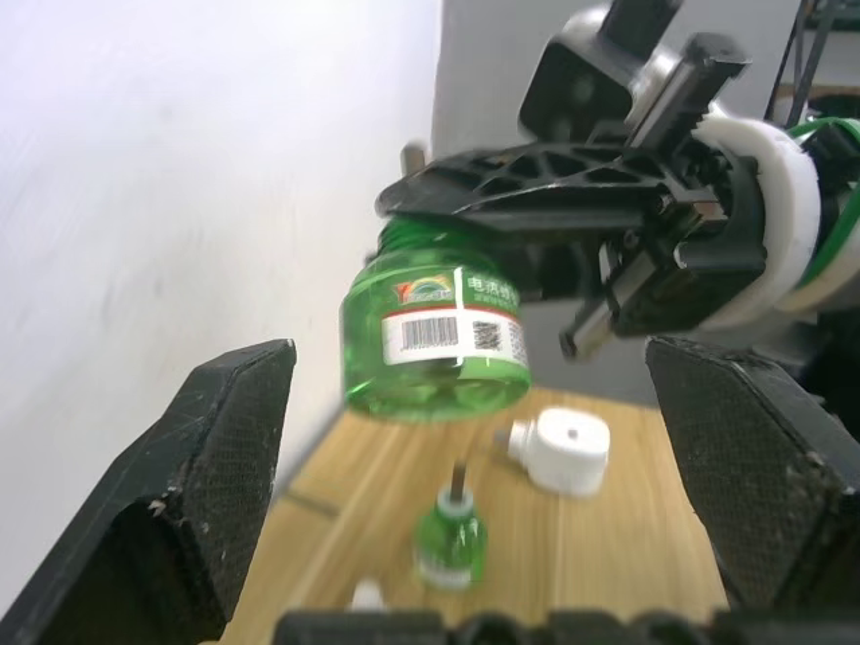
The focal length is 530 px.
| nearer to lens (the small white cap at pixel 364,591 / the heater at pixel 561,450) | The small white cap. |
